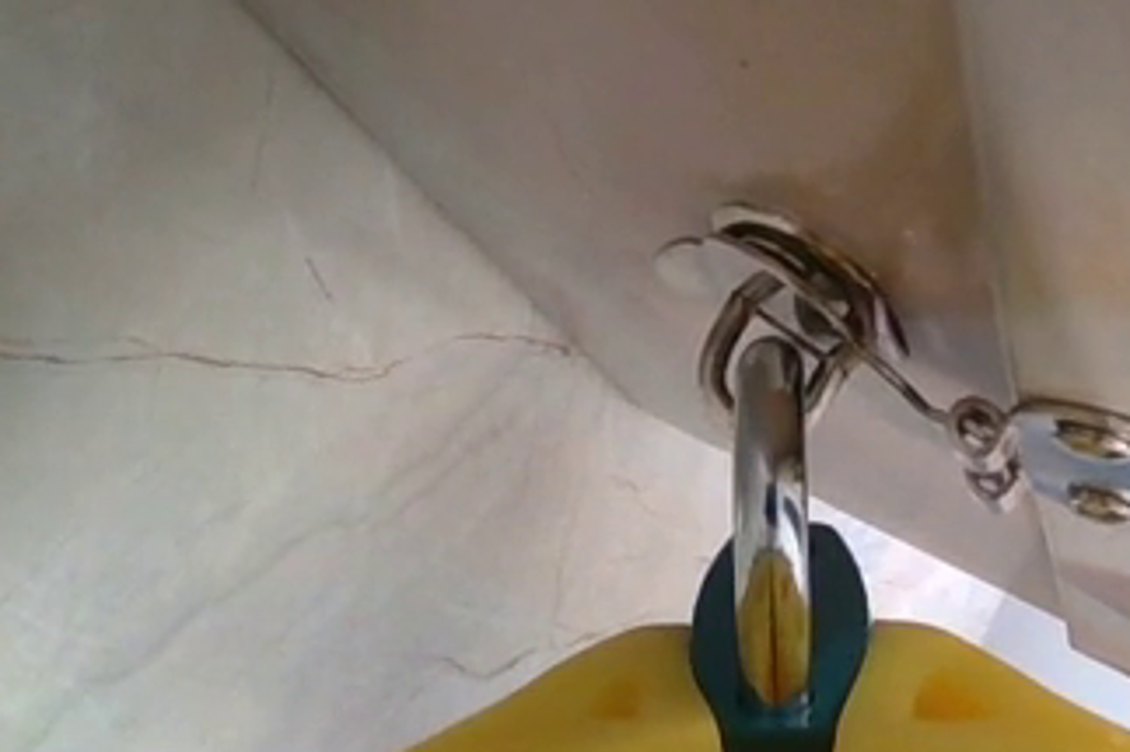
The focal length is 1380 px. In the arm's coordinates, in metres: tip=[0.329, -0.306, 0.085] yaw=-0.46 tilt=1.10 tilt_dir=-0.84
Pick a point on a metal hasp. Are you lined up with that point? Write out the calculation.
Metal hasp: at (809, 295)
Spot straight below the gripper: (116, 361)
Error right in the picture ≈ 0.018 m
Error up in the picture ≈ 0.021 m
Picture right, in the arm's axes = (cos(yaw), sin(yaw)) = (cos(-0.46), sin(-0.46)) = (0.896, -0.444)
Picture up, in the arm's axes = (-sin(yaw), cos(yaw)) = (0.444, 0.896)
Move = error right * picture right + error up * picture up = 0.018 * (0.896, -0.444) + 0.021 * (0.444, 0.896) = (0.025, 0.011) m
Target = tip + move = (0.329, -0.306) + (0.025, 0.011) = (0.354, -0.295) m
Distance to move = sqrt(0.025^2 + 0.011^2) = 0.027 m
Lined up (within 0.02 m)? 0.027 >= 0.02, so no
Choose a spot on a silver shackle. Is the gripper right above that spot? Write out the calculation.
Silver shackle: at (771, 484)
Spot straight below the gripper: (116, 361)
Error right in the picture ≈ 0.005 m
Error up in the picture ≈ 0.017 m, after correcting for the viewing angle (in raw pixels, the point is below the landing spot)
Picture right, in the arm's axes = (cos(yaw), sin(yaw)) = (cos(-0.46), sin(-0.46)) = (0.896, -0.444)
Picture up, in the arm's axes = (-sin(yaw), cos(yaw)) = (0.444, 0.896)
Move = error right * picture right + error up * picture up = 0.005 * (0.896, -0.444) + 0.017 * (0.444, 0.896) = (0.012, 0.013) m
Target = tip + move = (0.329, -0.306) + (0.012, 0.013) = (0.341, -0.293) m
Distance to move = sqrt(0.012^2 + 0.013^2) = 0.018 m
Lined up (within 0.02 m)? 0.018 < 0.02, so yes
